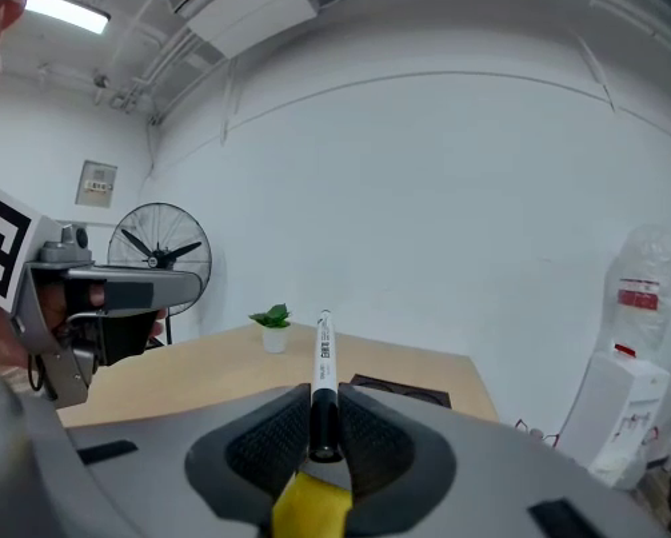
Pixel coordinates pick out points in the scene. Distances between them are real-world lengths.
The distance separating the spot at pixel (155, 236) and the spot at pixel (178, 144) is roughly 143.6 centimeters.
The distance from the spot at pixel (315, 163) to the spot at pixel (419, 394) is 107.0 centimeters.
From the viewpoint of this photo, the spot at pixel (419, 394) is 32.5 centimeters away.
